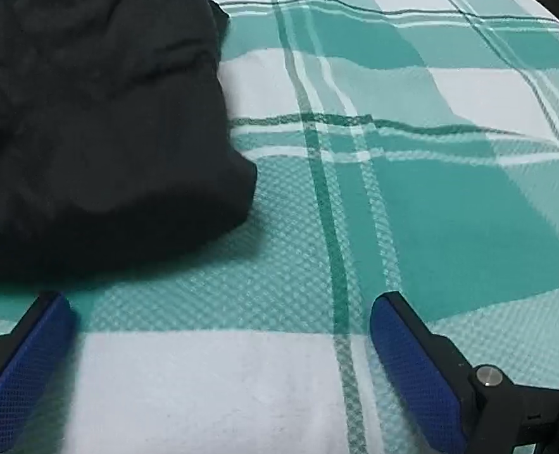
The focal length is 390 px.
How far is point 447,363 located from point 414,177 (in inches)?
3.66

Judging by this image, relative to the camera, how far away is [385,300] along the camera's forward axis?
104mm

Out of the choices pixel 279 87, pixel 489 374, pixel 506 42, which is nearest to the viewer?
pixel 489 374

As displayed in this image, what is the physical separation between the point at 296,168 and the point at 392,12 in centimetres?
22.8

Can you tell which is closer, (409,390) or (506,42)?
(409,390)

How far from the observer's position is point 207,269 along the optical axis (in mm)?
118

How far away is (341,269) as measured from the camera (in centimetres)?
12.3

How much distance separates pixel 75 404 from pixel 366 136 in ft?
0.500

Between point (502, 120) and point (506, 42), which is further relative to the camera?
point (506, 42)

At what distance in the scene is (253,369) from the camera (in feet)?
0.329

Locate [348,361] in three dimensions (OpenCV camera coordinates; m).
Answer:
(0.020, 0.038, 0.104)

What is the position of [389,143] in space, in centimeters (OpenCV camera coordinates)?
(5.0, -3.6, 16.9)

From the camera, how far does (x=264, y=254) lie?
12.4cm

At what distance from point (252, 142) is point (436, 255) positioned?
86 millimetres

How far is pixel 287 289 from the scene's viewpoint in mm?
116

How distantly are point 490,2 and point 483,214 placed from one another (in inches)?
12.29

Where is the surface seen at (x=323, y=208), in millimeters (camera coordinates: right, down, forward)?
(16, -6, 138)

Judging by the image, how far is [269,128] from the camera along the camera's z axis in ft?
0.545

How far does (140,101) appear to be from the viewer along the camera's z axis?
12.8cm

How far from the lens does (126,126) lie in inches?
4.71

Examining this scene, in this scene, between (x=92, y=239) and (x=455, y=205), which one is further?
(x=455, y=205)

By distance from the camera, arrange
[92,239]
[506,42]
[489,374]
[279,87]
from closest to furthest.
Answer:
1. [489,374]
2. [92,239]
3. [279,87]
4. [506,42]
